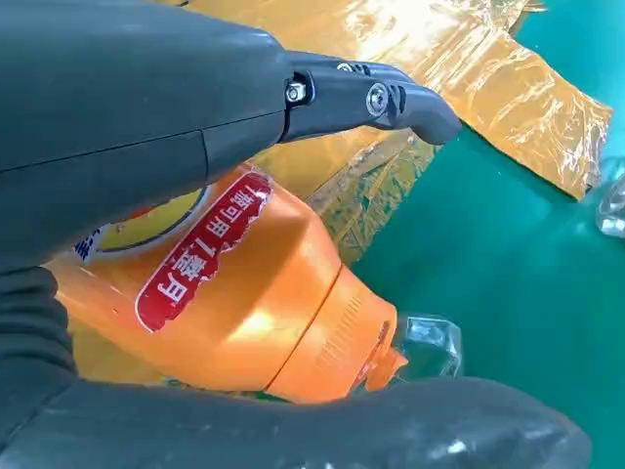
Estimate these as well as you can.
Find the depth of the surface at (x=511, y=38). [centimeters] 32.4 centimeters
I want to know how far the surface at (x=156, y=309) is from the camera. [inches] 4.5 inches
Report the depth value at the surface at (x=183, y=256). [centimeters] 11.5 centimeters
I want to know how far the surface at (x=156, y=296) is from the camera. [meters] 0.115 meters
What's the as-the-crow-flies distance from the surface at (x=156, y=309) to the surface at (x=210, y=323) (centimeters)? 1.5 centimeters
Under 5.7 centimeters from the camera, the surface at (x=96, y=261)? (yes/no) No
